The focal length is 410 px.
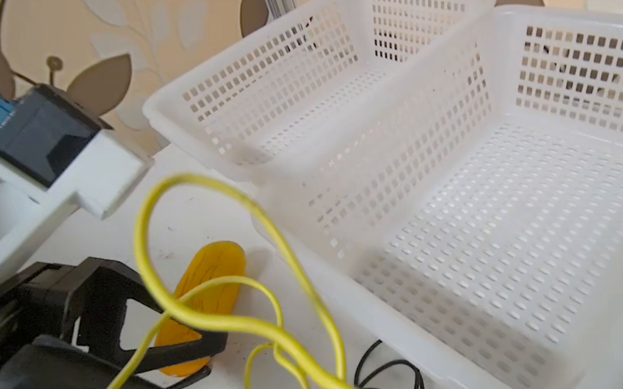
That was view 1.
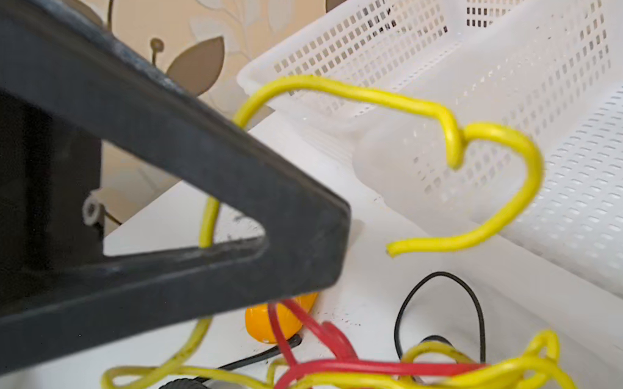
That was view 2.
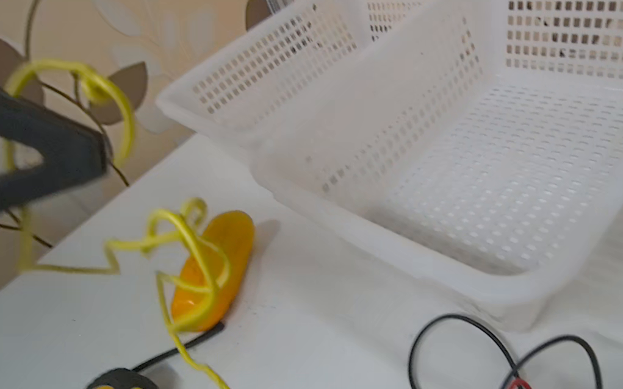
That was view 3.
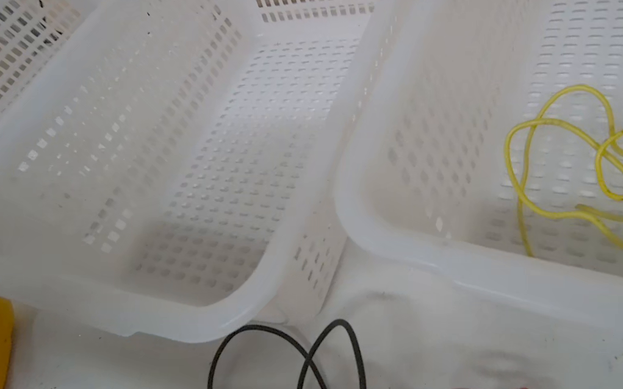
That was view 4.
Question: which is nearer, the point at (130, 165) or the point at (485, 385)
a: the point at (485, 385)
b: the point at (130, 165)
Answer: a

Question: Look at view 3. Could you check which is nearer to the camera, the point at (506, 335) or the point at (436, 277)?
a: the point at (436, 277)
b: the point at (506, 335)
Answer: a

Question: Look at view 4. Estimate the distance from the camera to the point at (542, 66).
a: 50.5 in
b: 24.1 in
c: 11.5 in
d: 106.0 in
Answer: c

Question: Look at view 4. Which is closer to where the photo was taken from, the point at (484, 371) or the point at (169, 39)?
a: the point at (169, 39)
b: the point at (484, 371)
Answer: b

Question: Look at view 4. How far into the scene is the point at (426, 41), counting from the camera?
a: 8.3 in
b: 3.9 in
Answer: a

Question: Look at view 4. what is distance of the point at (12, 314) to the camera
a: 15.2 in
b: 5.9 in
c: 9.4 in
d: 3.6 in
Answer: a

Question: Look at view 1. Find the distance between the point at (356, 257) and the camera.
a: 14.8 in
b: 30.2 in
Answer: a

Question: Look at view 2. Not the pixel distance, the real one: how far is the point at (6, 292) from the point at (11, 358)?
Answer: 0.5 in

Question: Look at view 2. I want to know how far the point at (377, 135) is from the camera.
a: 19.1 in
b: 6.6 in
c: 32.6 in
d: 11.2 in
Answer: d

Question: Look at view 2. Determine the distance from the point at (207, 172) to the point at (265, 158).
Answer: 0.4 in

